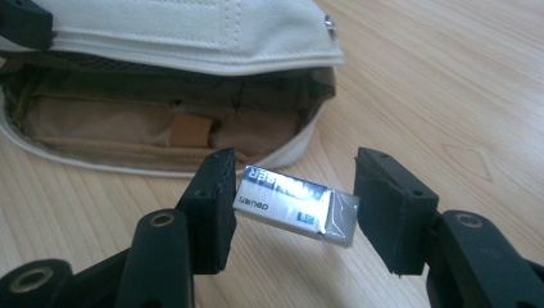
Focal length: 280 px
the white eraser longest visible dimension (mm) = 36
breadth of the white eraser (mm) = 15
